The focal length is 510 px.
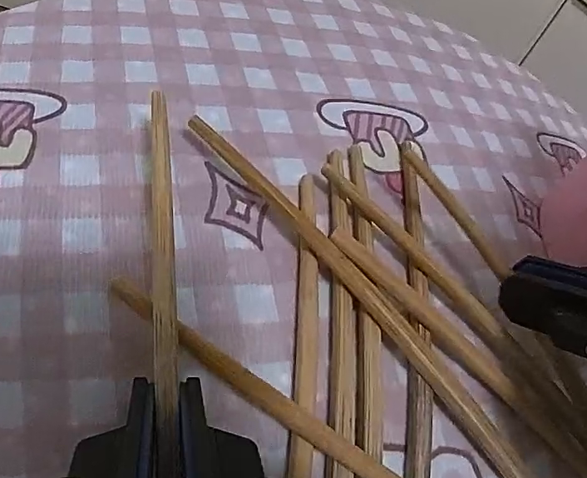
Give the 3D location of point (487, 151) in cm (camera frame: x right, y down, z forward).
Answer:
(9.5, -4.1, 23.3)

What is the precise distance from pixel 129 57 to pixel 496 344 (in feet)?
0.559

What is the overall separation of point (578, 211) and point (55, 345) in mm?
206

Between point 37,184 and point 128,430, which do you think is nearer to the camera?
point 128,430

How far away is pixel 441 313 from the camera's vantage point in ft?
0.558

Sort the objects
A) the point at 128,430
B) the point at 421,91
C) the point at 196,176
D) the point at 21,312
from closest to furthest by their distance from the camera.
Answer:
1. the point at 128,430
2. the point at 21,312
3. the point at 196,176
4. the point at 421,91

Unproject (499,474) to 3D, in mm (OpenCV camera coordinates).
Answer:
(72, 74, 148)

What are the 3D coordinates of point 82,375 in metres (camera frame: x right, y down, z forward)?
(-0.051, 0.034, 0.117)

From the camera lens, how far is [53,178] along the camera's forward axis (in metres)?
0.142

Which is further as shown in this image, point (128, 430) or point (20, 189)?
point (20, 189)

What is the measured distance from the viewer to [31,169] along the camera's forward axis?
14.1 cm

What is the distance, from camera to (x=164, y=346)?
12.6 cm

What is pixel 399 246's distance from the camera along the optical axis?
0.174 m

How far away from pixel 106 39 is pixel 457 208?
5.99 inches

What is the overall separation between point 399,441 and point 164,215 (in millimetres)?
96

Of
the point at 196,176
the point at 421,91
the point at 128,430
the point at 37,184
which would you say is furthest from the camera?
the point at 421,91

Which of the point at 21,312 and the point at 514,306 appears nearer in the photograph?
the point at 21,312

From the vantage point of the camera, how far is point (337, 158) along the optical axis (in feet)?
0.611

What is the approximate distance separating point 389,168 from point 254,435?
0.381 ft

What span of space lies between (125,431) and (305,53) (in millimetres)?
181

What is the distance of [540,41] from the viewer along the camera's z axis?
1.287 ft

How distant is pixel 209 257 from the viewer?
148 mm

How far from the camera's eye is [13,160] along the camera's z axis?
0.141 metres
